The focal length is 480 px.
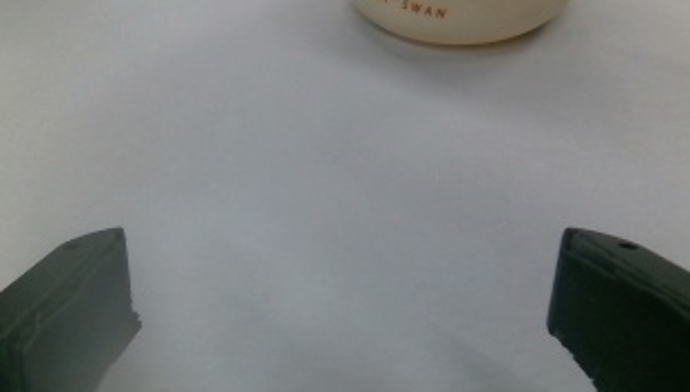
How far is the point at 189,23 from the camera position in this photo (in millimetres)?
233

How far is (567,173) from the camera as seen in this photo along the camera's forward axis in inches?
6.53

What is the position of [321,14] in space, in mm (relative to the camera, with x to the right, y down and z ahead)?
(-12, -87, 234)

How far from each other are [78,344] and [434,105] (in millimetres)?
153

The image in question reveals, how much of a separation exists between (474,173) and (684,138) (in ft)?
0.239

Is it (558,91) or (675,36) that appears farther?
(675,36)

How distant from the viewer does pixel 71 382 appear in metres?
0.066

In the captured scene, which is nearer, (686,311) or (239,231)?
(686,311)

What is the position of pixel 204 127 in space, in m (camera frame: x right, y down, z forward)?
(-0.055, -0.027, 0.184)

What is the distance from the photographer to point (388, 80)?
200mm

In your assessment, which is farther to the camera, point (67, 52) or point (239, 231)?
point (67, 52)

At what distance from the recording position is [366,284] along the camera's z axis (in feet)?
0.456

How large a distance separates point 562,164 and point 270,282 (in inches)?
4.11

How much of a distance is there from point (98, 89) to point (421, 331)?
168mm

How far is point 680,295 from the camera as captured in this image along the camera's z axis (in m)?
0.071

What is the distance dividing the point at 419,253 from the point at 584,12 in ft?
0.502

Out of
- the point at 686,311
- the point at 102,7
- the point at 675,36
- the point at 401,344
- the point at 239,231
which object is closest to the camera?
the point at 686,311

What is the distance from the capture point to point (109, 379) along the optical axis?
120 mm

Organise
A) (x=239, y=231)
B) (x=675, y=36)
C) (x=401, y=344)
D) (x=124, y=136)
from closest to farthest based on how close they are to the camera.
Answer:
(x=401, y=344), (x=239, y=231), (x=124, y=136), (x=675, y=36)

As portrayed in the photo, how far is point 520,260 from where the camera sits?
0.144 meters

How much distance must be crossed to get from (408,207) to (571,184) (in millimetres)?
53

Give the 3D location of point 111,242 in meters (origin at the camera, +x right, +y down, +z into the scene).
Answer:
(-0.042, 0.008, 0.083)

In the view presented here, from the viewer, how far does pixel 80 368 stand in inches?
2.72
